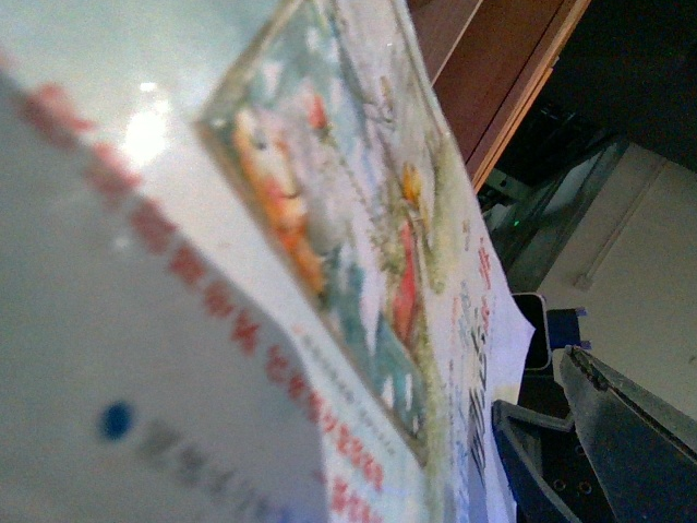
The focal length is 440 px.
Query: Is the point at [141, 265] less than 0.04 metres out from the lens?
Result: Nope
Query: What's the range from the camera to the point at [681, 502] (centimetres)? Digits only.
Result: 7.1
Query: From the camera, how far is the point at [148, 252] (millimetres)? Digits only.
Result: 65
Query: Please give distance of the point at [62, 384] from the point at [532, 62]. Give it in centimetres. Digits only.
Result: 83.8
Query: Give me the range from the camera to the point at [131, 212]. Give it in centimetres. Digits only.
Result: 6.4
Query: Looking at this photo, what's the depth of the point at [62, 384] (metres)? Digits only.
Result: 0.055
